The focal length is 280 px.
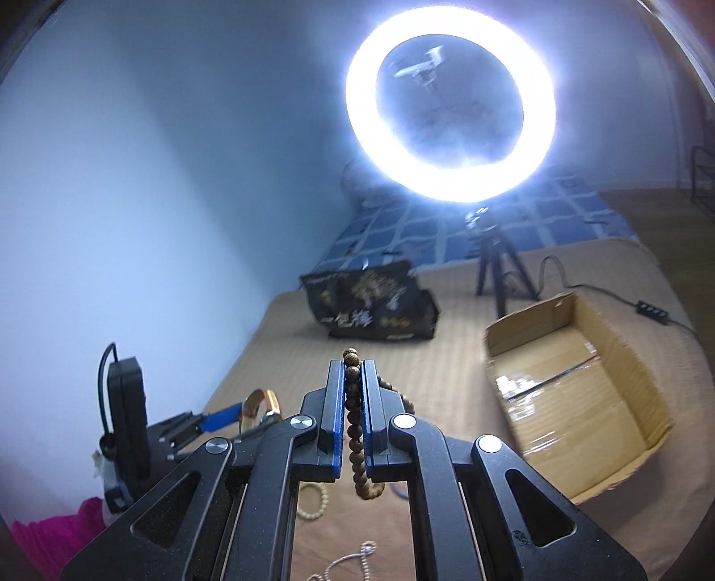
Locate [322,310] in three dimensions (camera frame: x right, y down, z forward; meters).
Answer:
(-0.058, 0.026, 0.537)

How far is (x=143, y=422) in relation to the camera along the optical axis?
0.437 ft

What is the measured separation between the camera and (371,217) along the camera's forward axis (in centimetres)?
112.5

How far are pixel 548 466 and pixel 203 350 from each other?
691 millimetres

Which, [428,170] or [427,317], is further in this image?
[427,317]

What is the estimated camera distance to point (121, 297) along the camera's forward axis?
422mm

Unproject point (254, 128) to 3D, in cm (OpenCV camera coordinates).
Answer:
(-32.7, -56.6, 76.0)

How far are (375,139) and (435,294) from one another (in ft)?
1.075

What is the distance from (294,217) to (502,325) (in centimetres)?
76.6

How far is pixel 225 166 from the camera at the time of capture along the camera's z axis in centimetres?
67.0

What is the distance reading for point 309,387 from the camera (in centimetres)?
48.2

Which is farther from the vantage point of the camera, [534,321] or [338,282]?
[338,282]

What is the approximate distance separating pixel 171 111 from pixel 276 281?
614 mm

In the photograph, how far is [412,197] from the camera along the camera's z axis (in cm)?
110.2

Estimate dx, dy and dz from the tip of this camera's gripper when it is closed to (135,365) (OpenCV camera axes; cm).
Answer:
(-15.2, 1.1, 1.5)

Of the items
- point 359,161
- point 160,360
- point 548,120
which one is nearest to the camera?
point 548,120

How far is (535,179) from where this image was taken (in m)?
0.794

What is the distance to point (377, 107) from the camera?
294 millimetres

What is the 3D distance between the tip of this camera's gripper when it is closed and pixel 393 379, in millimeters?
313

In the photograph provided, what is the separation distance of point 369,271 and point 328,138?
1.002 metres

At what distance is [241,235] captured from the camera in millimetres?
716

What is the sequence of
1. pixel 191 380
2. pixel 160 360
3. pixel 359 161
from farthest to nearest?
pixel 359 161 → pixel 191 380 → pixel 160 360

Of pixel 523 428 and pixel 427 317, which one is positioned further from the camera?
pixel 427 317

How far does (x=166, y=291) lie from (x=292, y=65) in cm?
116.0

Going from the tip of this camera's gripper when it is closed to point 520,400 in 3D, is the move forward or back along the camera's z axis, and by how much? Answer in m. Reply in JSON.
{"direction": "forward", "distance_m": 0.156}

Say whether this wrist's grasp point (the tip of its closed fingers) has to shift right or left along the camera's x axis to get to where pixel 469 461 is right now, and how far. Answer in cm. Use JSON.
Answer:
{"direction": "right", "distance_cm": 3.2}

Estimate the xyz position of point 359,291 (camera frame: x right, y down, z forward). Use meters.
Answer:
(0.014, -0.010, 0.470)
